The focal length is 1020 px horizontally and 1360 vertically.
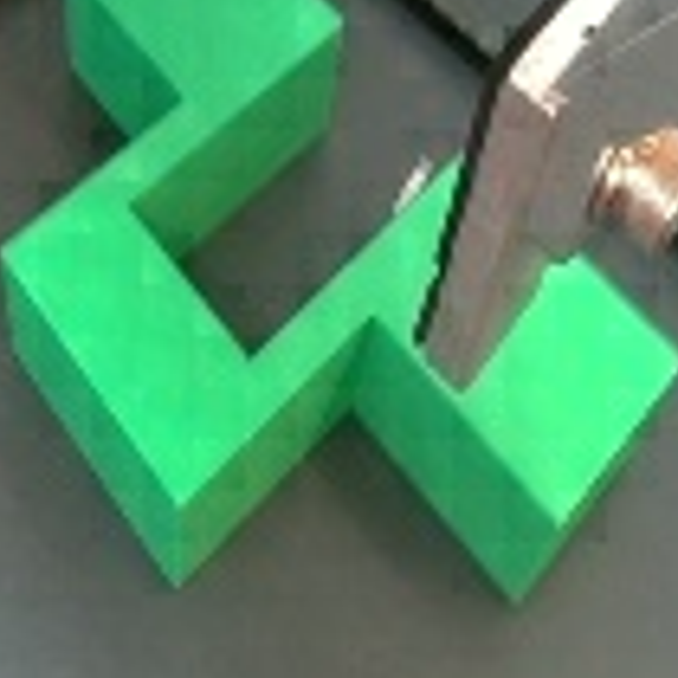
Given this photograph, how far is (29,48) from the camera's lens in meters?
0.28

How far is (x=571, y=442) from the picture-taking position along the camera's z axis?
0.706 ft

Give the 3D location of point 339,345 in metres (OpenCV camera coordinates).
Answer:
(0.000, 0.001, 0.217)

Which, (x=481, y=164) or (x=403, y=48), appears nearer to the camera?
(x=481, y=164)

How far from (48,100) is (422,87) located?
107 millimetres

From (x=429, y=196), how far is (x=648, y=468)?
7.2cm

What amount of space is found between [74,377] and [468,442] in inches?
3.27

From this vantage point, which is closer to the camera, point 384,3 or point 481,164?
point 481,164

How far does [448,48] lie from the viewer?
30.4 cm

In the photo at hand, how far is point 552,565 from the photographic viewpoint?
237 mm

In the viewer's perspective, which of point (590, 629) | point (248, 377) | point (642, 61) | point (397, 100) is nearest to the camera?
point (642, 61)

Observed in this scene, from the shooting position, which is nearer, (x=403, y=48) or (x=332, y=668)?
(x=332, y=668)

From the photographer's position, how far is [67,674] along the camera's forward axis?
20.6 cm

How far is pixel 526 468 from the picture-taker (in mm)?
211

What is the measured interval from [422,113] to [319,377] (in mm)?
96

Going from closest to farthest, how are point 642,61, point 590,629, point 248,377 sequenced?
point 642,61 → point 248,377 → point 590,629

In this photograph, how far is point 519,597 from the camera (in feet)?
0.75

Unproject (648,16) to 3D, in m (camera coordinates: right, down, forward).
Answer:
(0.031, -0.025, 0.107)

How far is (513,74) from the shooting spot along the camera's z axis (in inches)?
4.39

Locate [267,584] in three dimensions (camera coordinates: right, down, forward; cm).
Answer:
(-1.6, 4.0, 22.3)

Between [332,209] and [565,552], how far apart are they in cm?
8.7

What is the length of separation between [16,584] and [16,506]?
0.01m

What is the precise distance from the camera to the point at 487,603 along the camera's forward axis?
0.755 feet
